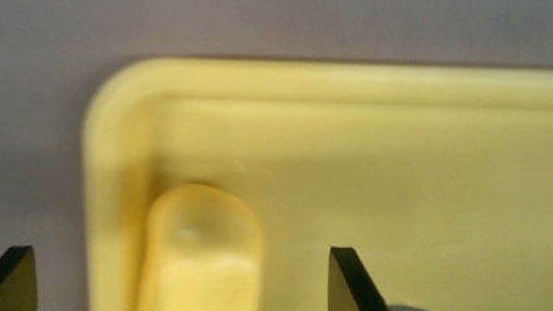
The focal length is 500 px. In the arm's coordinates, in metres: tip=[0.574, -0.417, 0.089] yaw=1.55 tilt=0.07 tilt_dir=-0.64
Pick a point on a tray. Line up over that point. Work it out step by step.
Tray: pixel (416, 151)
Going straight down, the gripper lands at: (197, 205)
Error right in the picture ~ 0.107 m
Error up in the picture ~ 0.019 m
Picture right, in the arm's axes = (cos(yaw), sin(yaw)) = (cos(1.55), sin(1.55)) = (0.021, 1.000)
Picture up, in the arm's axes = (-sin(yaw), cos(yaw)) = (-1.000, 0.021)
Move = error right * picture right + error up * picture up = 0.107 * (0.021, 1.000) + 0.019 * (-1.000, 0.021) = (-0.017, 0.107) m
Target = tip + move = (0.574, -0.417) + (-0.017, 0.107) = (0.557, -0.310) m
Distance to move = sqrt((-0.017)**2 + 0.107**2) = 0.108 m
Already lined up (within 0.02 m)? 0.108 >= 0.02, so no
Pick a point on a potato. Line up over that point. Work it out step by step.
Potato: pixel (199, 279)
Going straight down, the gripper lands at: (197, 205)
Error right in the picture ~ 0.002 m
Error up in the picture ~ -0.029 m
Picture right, in the arm's axes = (cos(yaw), sin(yaw)) = (cos(1.55), sin(1.55)) = (0.021, 1.000)
Picture up, in the arm's axes = (-sin(yaw), cos(yaw)) = (-1.000, 0.021)
Move = error right * picture right + error up * picture up = 0.002 * (0.021, 1.000) + (-0.029) * (-1.000, 0.021) = (0.029, 0.001) m
Target = tip + move = (0.574, -0.417) + (0.029, 0.001) = (0.603, -0.416) m
Distance to move = sqrt(0.029**2 + 0.001**2) = 0.029 m
Already lined up (within 0.02 m)? 0.029 >= 0.02, so no
